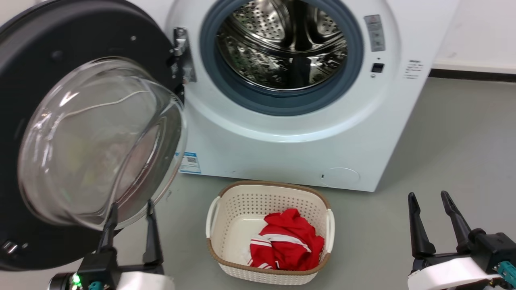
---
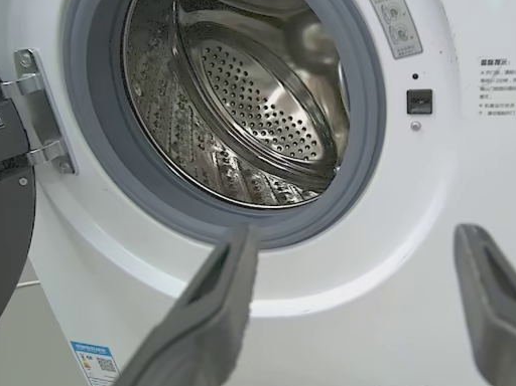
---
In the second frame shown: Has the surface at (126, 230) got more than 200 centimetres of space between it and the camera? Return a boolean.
false
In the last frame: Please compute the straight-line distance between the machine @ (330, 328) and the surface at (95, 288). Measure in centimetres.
32
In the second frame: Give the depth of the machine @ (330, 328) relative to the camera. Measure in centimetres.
56
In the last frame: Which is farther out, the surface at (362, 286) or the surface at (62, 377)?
surface at (62, 377)
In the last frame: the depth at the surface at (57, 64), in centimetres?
57
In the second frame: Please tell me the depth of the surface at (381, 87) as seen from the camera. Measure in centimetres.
44
